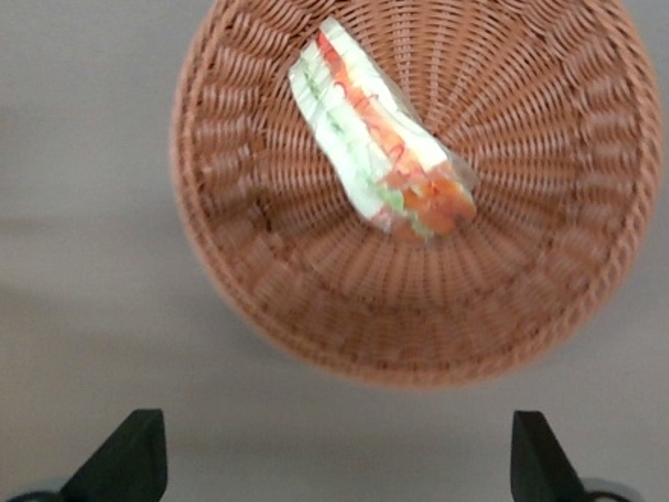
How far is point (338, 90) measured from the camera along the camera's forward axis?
32.3 cm

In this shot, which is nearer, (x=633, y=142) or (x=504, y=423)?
(x=633, y=142)

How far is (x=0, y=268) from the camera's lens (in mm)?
457

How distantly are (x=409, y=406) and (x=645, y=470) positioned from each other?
0.191 meters

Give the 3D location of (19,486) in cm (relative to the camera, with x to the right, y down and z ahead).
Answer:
(-25.4, 19.0, 50.9)

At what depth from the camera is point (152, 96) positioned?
0.408 m

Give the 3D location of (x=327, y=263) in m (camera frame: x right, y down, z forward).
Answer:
(-0.004, 0.009, 0.414)

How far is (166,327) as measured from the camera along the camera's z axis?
1.493 feet

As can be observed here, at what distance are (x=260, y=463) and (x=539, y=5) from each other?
0.388 metres

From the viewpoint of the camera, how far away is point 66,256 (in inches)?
17.64

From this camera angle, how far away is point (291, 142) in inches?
15.56

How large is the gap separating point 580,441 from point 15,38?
1.626 ft

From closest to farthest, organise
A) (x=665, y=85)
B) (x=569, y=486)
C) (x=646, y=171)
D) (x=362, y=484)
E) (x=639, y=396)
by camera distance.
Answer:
(x=569, y=486) → (x=646, y=171) → (x=665, y=85) → (x=639, y=396) → (x=362, y=484)

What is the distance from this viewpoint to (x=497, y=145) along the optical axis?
1.231 feet

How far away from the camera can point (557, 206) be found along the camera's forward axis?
38.2 centimetres

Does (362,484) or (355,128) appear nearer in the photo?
(355,128)

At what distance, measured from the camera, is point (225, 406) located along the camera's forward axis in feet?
1.535

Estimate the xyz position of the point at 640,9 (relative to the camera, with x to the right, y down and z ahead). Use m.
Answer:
(0.196, -0.154, 0.354)

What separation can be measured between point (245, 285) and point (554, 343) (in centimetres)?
19.9

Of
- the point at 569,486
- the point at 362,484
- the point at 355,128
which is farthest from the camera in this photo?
the point at 362,484

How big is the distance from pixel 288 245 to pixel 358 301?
0.063 meters

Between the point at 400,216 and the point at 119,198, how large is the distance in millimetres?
230

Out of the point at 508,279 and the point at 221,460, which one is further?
the point at 221,460
